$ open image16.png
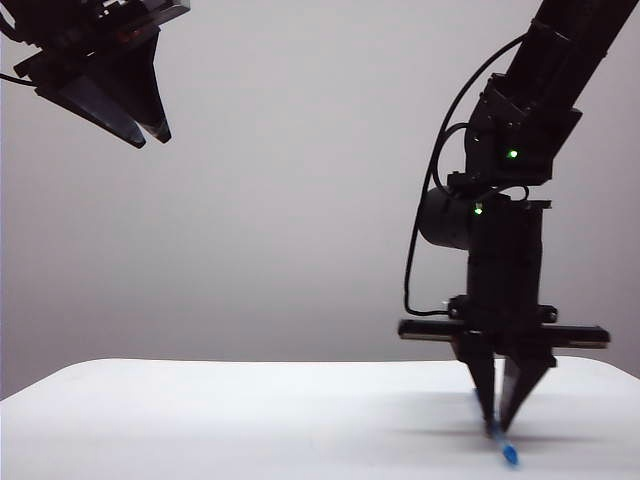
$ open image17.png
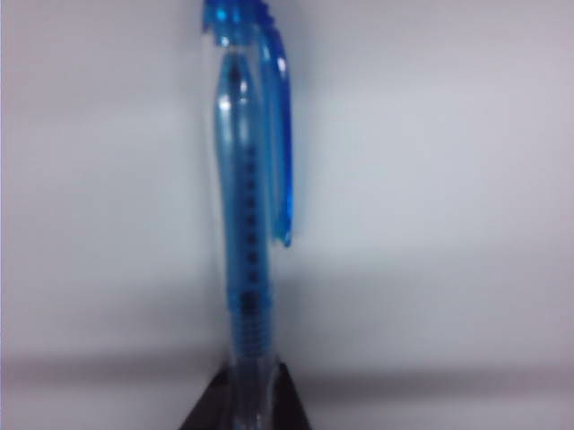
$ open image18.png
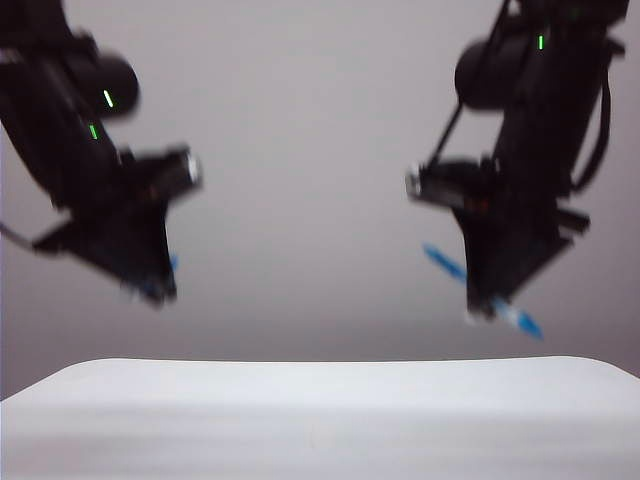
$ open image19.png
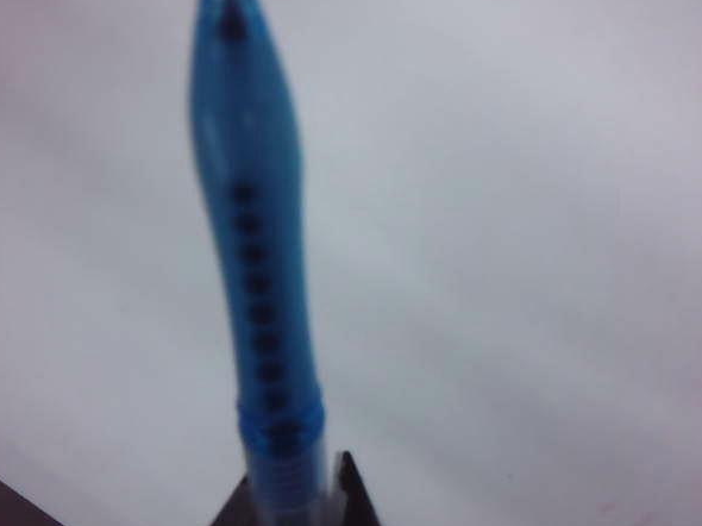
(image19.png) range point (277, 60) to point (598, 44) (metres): 0.12
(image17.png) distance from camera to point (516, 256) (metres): 0.10
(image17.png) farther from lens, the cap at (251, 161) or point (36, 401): point (36, 401)
